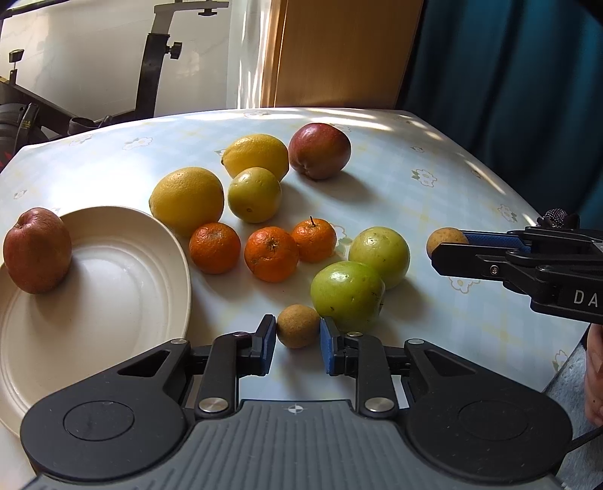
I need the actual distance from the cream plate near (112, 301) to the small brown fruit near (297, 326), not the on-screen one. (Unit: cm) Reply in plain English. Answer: Between the cream plate near (112, 301) and the small brown fruit near (297, 326), the distance is 13.5 centimeters.
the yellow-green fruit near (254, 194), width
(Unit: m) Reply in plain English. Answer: The breadth of the yellow-green fruit near (254, 194) is about 0.046 meters.
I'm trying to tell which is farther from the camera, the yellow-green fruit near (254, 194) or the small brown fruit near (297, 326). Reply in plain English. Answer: Between the small brown fruit near (297, 326) and the yellow-green fruit near (254, 194), the one that lies farther from the camera is the yellow-green fruit.
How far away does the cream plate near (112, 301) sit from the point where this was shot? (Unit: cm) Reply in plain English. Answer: Seen from the camera, the cream plate near (112, 301) lies at a depth of 17.1 centimeters.
